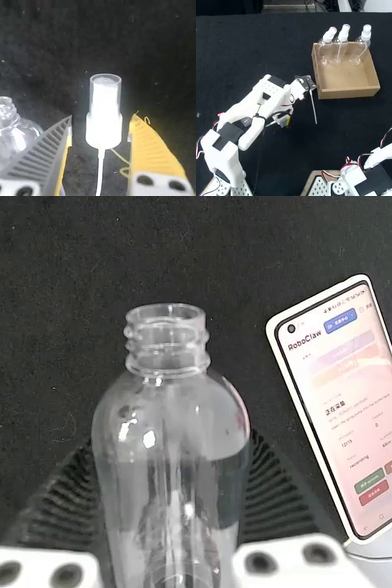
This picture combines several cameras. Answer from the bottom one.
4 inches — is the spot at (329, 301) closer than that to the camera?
Nope.
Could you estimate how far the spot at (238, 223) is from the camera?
8.0 inches.
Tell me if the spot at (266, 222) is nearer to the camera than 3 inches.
Nope.
